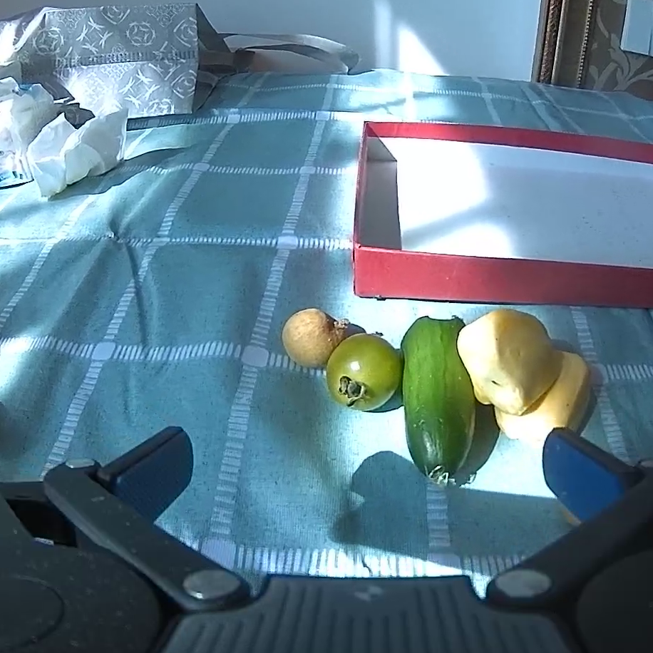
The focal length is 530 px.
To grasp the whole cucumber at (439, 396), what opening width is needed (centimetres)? about 3.1 centimetres
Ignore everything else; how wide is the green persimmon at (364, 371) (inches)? about 1.3 inches
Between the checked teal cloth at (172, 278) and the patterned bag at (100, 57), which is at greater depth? the patterned bag
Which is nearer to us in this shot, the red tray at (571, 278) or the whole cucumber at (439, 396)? the whole cucumber
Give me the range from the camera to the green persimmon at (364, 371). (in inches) about 8.9 inches
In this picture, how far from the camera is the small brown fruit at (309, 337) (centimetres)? about 24.9 centimetres
